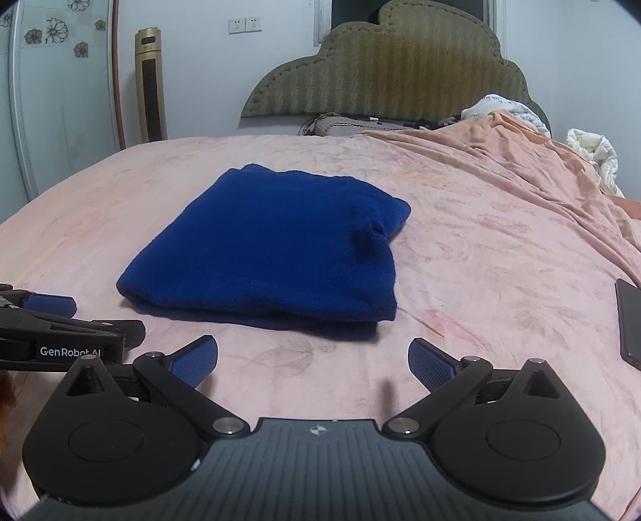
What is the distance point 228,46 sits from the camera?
1198mm

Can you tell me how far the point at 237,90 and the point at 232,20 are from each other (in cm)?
42.2

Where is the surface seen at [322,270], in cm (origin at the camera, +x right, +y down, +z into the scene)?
(0.4, 0.1, 21.1)

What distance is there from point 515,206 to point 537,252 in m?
0.15

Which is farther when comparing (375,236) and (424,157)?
(424,157)

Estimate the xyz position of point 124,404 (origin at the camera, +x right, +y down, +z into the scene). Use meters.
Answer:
(-0.046, 0.032, 0.055)

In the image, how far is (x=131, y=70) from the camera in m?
1.15

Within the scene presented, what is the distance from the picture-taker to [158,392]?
0.07 metres

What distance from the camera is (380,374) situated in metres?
0.17

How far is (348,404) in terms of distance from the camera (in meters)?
0.15

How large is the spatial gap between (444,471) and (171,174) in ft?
1.92

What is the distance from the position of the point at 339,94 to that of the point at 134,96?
116.0cm

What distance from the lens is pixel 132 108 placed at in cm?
128.6

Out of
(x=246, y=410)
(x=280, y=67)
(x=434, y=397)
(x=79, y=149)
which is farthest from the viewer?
(x=280, y=67)

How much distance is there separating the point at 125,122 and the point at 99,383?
186.2cm

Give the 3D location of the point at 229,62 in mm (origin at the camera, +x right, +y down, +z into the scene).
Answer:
(-460, -1085, 1249)

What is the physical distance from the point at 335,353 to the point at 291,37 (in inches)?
64.61

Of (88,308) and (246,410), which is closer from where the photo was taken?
(246,410)

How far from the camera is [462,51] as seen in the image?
1247 millimetres

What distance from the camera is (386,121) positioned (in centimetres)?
148.4

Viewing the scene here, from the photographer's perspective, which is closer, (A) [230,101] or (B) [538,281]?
(B) [538,281]

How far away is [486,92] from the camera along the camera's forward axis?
139.6 centimetres

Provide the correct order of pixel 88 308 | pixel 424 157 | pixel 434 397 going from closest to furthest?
1. pixel 434 397
2. pixel 88 308
3. pixel 424 157
